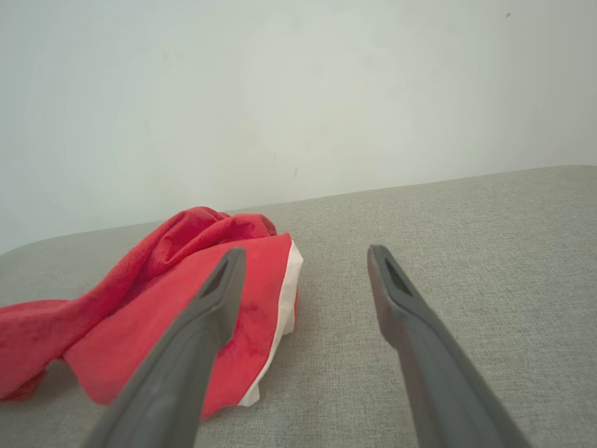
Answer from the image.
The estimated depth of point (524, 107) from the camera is 0.506m.
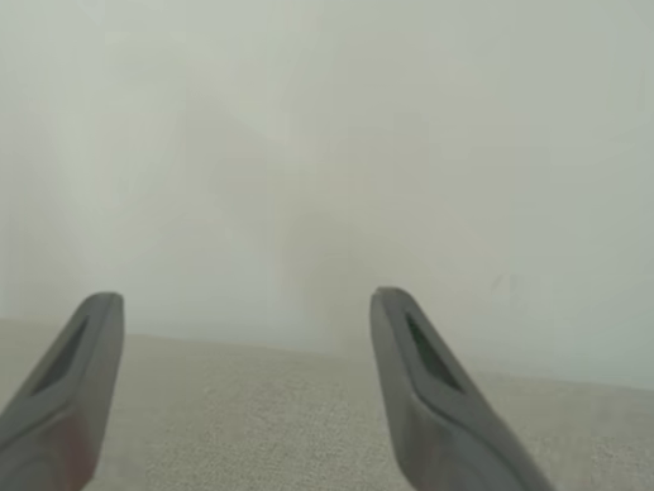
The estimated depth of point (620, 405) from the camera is 0.314m.
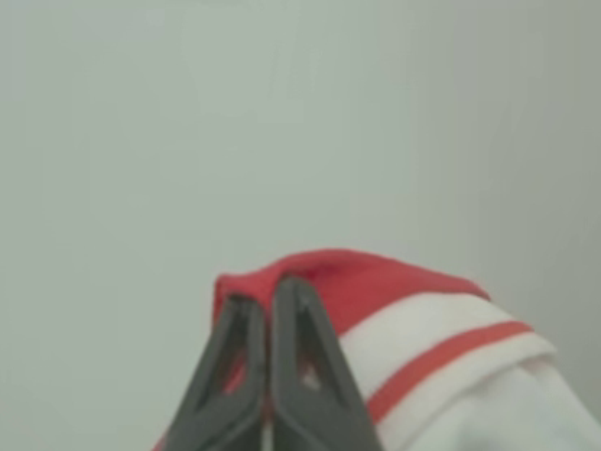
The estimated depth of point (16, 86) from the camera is 0.421m.
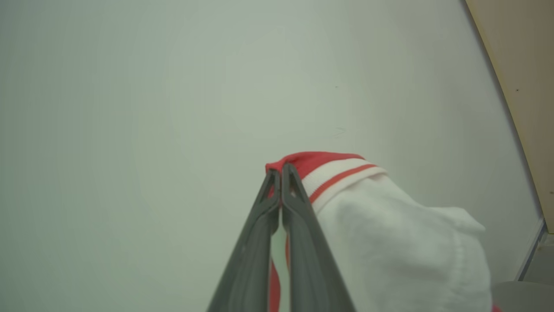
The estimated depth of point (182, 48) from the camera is 0.441m.
